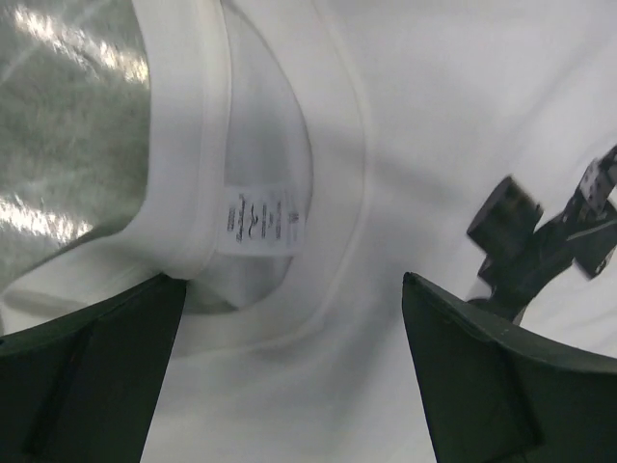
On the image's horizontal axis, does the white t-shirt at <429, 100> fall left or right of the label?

right

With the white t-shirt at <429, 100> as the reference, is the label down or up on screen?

down

